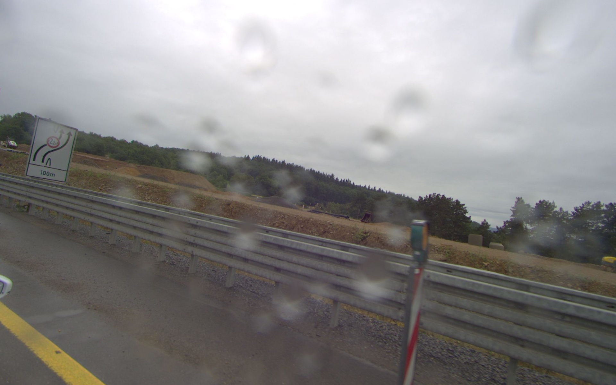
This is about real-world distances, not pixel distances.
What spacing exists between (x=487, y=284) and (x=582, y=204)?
259 feet

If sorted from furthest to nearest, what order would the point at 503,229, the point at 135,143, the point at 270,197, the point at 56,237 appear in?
1. the point at 503,229
2. the point at 270,197
3. the point at 135,143
4. the point at 56,237

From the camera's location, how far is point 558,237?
65.1m

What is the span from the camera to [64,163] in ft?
38.0

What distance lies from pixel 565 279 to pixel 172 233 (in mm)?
10331

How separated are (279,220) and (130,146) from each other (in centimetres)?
684

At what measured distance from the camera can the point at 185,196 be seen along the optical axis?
58.2ft

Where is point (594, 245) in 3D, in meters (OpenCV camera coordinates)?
(57.65, 8.59, 64.11)

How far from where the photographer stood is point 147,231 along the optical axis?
6628 millimetres

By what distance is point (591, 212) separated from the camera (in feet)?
213

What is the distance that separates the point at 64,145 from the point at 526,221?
84.9m

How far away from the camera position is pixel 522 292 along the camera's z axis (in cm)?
893

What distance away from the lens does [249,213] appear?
15.9 meters

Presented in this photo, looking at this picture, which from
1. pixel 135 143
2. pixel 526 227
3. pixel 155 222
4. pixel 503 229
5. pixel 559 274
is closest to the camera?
pixel 155 222

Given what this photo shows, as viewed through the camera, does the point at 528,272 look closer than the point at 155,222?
No

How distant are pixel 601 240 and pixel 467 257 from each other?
74486 mm

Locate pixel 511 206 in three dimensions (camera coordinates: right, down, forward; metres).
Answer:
(47.88, 1.28, 74.95)

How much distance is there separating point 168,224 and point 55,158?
8.46m

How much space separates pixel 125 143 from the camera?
12556 mm

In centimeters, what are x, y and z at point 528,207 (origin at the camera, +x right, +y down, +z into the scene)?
(5001, 134, 7227)

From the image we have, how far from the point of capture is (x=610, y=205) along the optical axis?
209 ft

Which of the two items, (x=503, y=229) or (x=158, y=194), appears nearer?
(x=158, y=194)

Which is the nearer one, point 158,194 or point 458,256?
point 458,256
